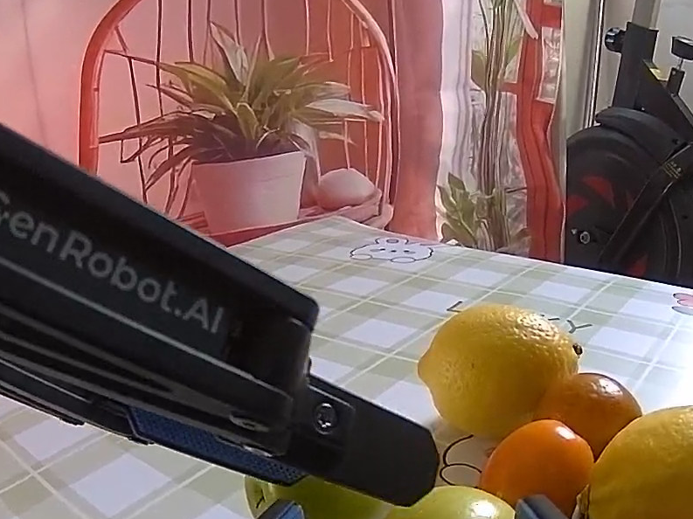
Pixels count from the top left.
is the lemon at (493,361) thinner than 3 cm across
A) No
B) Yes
A
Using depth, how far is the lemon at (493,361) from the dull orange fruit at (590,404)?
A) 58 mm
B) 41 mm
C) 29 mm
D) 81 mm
B
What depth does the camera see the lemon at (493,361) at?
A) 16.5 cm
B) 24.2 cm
B
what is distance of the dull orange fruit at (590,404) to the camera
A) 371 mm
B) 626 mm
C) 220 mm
C
